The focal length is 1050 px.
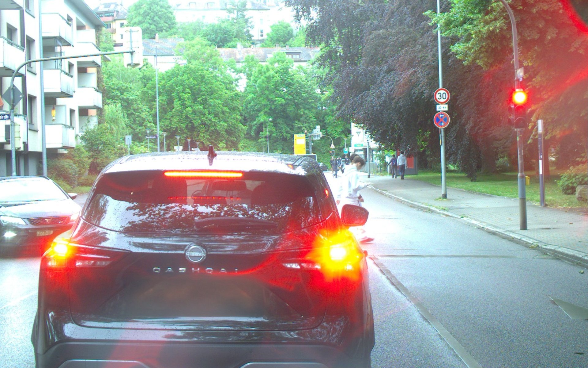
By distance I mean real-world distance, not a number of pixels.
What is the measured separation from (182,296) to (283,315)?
50 cm

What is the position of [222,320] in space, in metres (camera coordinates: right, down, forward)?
(-0.34, 0.68, 5.14)

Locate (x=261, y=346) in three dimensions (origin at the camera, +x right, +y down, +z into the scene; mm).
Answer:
(-150, 796, 5081)

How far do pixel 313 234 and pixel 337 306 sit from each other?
0.41 metres

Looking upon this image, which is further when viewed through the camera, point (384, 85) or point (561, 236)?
point (384, 85)

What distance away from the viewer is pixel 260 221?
201 inches

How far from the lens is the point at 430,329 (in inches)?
392

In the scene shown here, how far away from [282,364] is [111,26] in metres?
72.8

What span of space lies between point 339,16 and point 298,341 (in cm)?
5889

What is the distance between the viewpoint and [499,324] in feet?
33.8

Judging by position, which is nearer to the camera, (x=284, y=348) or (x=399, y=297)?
(x=284, y=348)

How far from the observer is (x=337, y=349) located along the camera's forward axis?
5.08m

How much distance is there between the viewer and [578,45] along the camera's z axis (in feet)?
108

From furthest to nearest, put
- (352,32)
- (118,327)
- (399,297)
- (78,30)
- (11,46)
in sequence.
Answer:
(352,32) > (78,30) > (11,46) > (399,297) > (118,327)

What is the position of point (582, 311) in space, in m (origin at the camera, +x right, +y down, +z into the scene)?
(3.14, 1.40, 11.35)

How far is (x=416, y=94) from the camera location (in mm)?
50889

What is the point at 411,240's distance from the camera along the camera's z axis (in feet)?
70.7

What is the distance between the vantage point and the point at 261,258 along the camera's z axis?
513 cm

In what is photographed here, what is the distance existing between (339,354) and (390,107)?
165 ft

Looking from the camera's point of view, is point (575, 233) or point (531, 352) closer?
point (531, 352)

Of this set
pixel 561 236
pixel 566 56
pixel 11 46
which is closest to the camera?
pixel 561 236

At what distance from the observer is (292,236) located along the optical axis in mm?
5012

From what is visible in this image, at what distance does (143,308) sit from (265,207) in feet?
2.72
